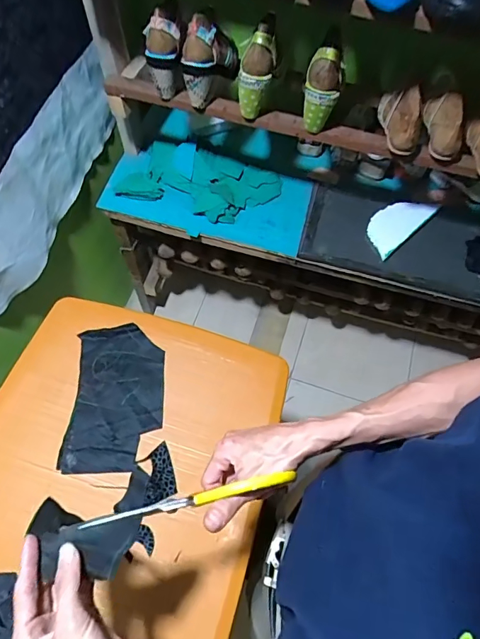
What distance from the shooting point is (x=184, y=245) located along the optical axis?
1191 millimetres

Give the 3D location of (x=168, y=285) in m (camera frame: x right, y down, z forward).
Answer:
(-0.273, -0.129, 1.653)

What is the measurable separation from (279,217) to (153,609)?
85.2 centimetres

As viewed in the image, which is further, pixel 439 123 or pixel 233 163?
pixel 233 163

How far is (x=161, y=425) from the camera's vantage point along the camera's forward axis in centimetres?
73.3

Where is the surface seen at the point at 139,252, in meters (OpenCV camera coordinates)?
(-0.307, -0.205, 1.320)

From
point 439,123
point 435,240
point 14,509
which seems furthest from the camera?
point 435,240

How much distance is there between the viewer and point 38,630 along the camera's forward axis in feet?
1.238

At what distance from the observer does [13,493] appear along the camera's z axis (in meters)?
0.688

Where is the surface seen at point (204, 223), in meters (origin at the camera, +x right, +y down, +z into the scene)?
(-0.088, -0.237, 1.063)

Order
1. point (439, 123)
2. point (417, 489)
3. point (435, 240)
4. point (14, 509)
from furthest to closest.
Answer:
point (435, 240), point (439, 123), point (14, 509), point (417, 489)

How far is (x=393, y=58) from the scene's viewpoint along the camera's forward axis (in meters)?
0.833

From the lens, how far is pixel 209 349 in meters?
0.797

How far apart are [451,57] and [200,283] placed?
3.520ft

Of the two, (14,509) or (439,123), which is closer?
(14,509)

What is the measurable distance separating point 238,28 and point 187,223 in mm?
428

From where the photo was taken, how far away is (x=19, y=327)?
107.5 cm

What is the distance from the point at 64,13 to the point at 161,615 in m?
1.053

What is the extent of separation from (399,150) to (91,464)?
2.617ft

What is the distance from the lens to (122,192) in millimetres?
1091

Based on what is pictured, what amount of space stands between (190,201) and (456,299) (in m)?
0.695

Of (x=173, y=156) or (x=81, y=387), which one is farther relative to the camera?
(x=173, y=156)

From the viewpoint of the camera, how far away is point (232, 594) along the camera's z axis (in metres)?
0.626
